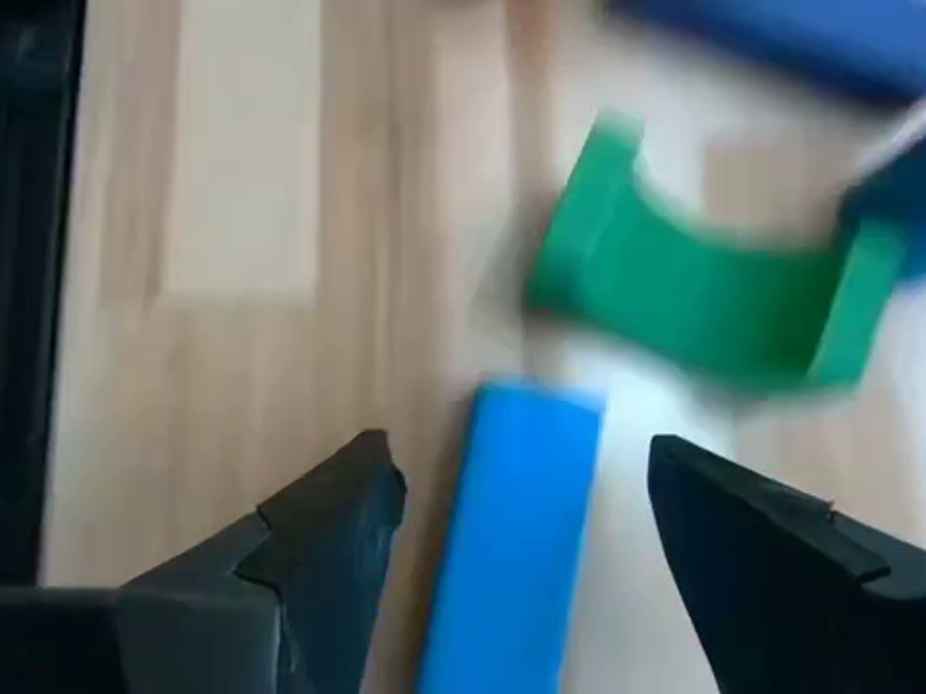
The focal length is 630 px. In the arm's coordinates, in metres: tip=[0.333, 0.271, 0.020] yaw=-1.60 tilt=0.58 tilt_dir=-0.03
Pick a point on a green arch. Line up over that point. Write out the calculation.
Green arch: pixel (703, 290)
Where the gripper would land: (525, 459)
Offset right in the image: about 0.036 m
Offset up in the image: about 0.034 m
Image right, in the arm's axes = (cos(yaw), sin(yaw)) = (cos(-1.60), sin(-1.60)) = (-0.029, -1.000)
Image up, in the arm's axes = (-sin(yaw), cos(yaw)) = (1.000, -0.029)
Move = offset right * image right + offset up * image up = 0.036 * (-0.029, -1.000) + 0.034 * (1.000, -0.029) = (0.033, -0.037) m
Goal = tip + move = (0.333, 0.271) + (0.033, -0.037) = (0.366, 0.234) m
Length of the move = sqrt(0.033^2 + (-0.037)^2) = 0.050 m
Already lined up (within 0.02 m)? 0.050 >= 0.02, so no
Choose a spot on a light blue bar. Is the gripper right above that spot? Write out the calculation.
Light blue bar: pixel (514, 531)
Where the gripper would land: (525, 459)
Offset right in the image: about -0.002 m
Offset up in the image: about -0.013 m
Image right, in the arm's axes = (cos(yaw), sin(yaw)) = (cos(-1.60), sin(-1.60)) = (-0.029, -1.000)
Image up, in the arm's axes = (-sin(yaw), cos(yaw)) = (1.000, -0.029)
Move = offset right * image right + offset up * image up = -0.002 * (-0.029, -1.000) + (-0.013) * (1.000, -0.029) = (-0.013, 0.002) m
Goal = tip + move = (0.333, 0.271) + (-0.013, 0.002) = (0.320, 0.273) m
Length of the move = sqrt((-0.013)^2 + 0.002^2) = 0.013 m
Lined up (within 0.02 m)? 0.013 < 0.02, so yes
